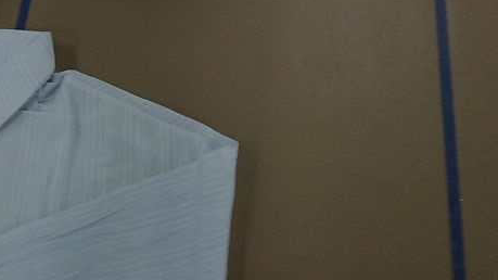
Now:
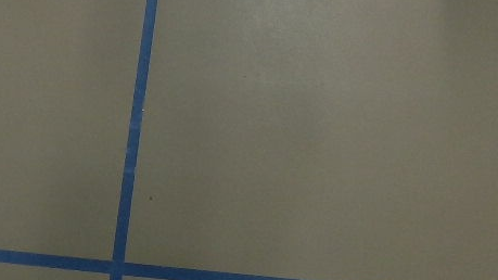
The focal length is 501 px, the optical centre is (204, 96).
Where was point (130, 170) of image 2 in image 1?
[461, 267]
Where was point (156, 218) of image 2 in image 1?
out of view
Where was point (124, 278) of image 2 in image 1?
out of view
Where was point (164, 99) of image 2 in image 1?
[481, 189]
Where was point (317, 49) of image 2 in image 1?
out of view
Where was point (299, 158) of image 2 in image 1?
out of view
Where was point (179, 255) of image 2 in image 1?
out of view
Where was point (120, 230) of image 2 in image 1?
out of view
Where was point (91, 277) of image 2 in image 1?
out of view
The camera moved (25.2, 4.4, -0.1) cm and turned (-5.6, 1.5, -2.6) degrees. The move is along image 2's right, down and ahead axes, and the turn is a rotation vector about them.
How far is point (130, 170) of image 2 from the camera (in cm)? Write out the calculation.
In image 1: (461, 267)
Lens distortion: small
With the camera's turn undone = (461, 267) rotated by (5.6, -1.5, 2.6) degrees = (431, 223)
Disparity in x = 431 - 130 = 301 px
Pixels from centre = 431 - 204 = 227 px
Depth = (focal length * move right - pixels from centre * move ahead) / disparity = (501 * 25.2 - 227 * (-0.1)) / 301 = (12625.2 - (-22.7)) / 301 = 12647.9 / 301 = 42.0 cm
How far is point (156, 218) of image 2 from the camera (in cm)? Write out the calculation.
In image 1: out of view, so can't triangulate
Estimated depth ≈ 41.1 cm
